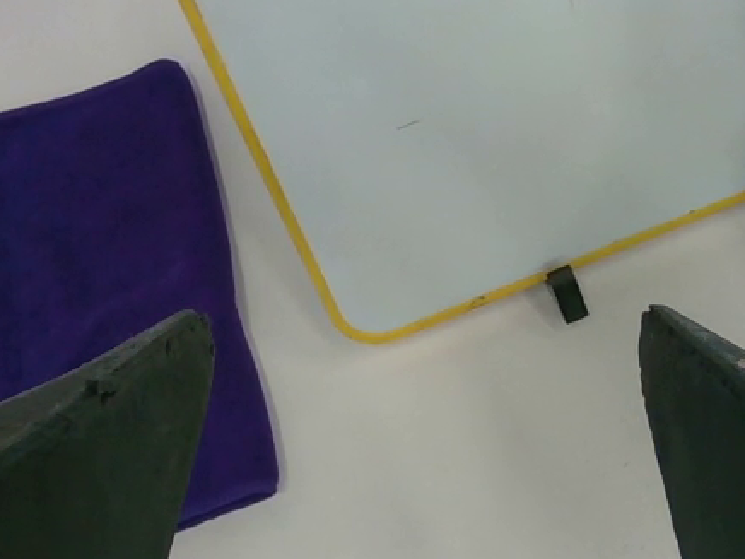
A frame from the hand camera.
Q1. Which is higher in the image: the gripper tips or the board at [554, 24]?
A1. The board at [554, 24] is higher in the image.

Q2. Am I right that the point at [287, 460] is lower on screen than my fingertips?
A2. Yes.

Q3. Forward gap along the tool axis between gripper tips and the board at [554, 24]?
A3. 20.3 centimeters or so.

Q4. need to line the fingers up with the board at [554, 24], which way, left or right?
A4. Pretty sure it's right.

